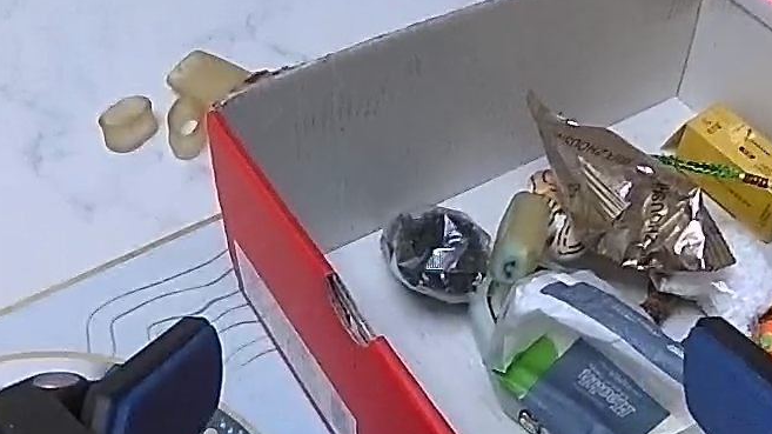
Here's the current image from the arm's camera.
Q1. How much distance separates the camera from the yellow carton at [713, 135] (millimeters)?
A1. approx. 443mm

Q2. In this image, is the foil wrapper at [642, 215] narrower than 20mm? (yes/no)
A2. no

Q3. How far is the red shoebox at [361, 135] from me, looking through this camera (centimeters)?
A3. approx. 38.1cm

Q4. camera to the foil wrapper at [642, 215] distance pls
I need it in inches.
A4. approx. 14.6in

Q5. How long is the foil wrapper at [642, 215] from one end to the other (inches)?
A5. approx. 3.6in

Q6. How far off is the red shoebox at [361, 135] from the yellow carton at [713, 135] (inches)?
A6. approx. 7.3in

